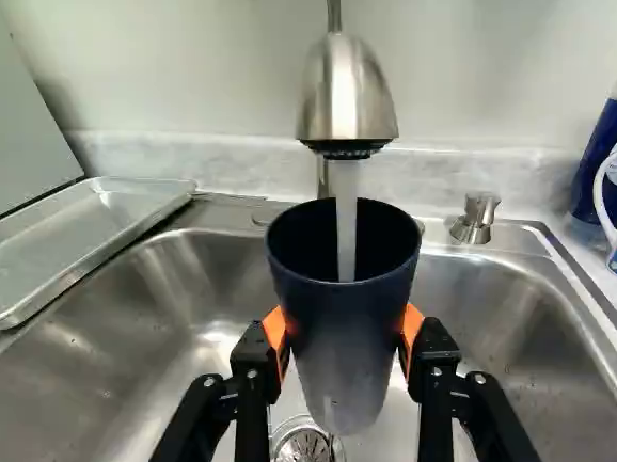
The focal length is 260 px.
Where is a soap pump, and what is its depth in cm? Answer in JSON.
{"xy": [477, 219], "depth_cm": 33.3}
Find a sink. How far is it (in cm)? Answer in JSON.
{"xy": [152, 316], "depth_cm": 37.3}
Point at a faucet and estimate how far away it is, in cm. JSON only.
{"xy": [349, 93], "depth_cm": 11.6}
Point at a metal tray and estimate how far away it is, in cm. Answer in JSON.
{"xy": [86, 226], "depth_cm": 37.8}
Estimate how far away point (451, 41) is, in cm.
31.9
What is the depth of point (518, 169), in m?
0.373
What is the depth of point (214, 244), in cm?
38.6
